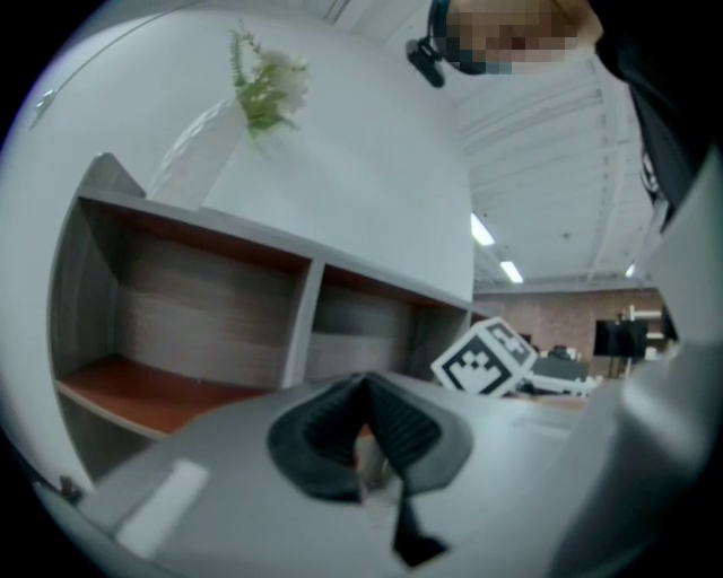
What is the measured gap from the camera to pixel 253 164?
0.777ft

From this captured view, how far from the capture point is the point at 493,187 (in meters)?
1.611

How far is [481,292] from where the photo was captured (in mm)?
5367

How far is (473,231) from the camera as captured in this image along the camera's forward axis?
191.4 centimetres

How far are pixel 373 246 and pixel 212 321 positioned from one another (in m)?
0.326

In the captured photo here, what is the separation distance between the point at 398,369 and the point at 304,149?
54.0 centimetres

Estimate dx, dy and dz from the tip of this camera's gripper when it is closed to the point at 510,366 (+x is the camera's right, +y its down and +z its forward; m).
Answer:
(0.119, 0.014, 0.002)

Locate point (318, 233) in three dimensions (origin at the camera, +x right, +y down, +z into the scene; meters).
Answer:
(-0.082, -0.102, 0.299)

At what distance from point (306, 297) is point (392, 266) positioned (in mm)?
268

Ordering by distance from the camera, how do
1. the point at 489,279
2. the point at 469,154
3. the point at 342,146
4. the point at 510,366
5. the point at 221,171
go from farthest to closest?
the point at 489,279
the point at 469,154
the point at 342,146
the point at 221,171
the point at 510,366

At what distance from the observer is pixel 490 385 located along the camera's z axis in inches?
4.50

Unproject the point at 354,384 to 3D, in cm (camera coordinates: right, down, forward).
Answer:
(-0.5, 5.9, 9.6)

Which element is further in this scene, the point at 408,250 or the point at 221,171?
the point at 408,250

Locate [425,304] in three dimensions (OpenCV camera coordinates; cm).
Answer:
(13.3, 3.4, 34.9)

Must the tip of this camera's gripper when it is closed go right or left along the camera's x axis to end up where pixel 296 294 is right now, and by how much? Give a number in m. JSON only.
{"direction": "left", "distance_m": 0.095}

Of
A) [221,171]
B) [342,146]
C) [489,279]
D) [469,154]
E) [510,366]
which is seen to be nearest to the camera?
[510,366]

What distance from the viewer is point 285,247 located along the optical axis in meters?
0.148

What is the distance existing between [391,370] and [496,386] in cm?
29.0

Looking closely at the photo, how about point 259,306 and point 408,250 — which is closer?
point 259,306

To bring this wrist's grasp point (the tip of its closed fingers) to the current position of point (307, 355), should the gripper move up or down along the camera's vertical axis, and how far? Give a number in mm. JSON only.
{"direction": "down", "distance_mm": 67}

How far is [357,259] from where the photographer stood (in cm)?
33.6

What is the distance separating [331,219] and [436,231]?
35.0cm

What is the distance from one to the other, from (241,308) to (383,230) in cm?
32.5

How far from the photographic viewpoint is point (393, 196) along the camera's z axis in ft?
1.334

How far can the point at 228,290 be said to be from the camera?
22.1cm

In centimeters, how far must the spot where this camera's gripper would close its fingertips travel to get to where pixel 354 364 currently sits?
24.4

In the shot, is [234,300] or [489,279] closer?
[234,300]
